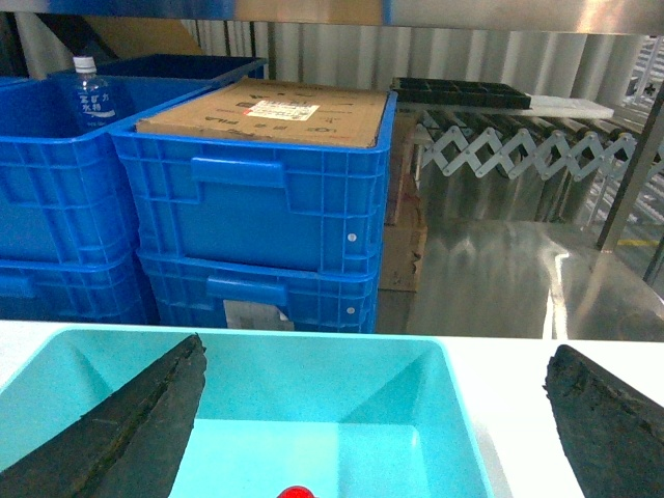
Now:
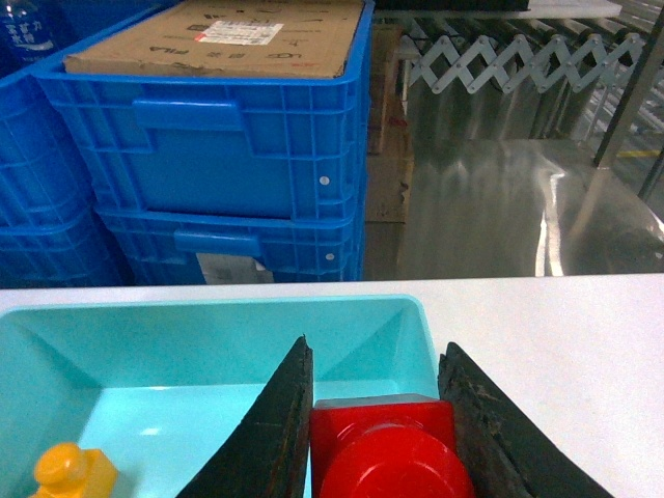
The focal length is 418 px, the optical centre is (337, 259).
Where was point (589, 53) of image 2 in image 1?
[587, 148]
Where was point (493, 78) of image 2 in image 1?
[499, 165]
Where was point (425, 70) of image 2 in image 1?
[437, 154]
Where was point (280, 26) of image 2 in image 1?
[316, 107]
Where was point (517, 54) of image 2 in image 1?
[521, 145]
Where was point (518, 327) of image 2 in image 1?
[532, 385]
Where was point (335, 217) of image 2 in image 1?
[359, 272]
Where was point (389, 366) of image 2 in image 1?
[410, 411]
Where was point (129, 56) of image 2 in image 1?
[188, 123]
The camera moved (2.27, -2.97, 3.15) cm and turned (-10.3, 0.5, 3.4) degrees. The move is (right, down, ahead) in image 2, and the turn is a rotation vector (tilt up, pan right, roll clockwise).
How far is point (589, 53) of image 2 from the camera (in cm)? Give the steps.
Match in image 1: (587, 148)
Lens distortion: small
Corrected for the turn = (587, 148) rotated by (10.3, -0.5, -3.4) degrees = (590, 47)
Shift in y = 47 - 53 = -6 px, too small to triangulate
Depth by eye ≈ 121.5 cm
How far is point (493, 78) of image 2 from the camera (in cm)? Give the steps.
Match in image 1: (499, 165)
Lens distortion: small
Corrected for the turn = (499, 165) rotated by (10.3, -0.5, -3.4) degrees = (496, 72)
Shift in y = 72 - 78 = -6 px, too small to triangulate
Depth by eye ≈ 126.4 cm
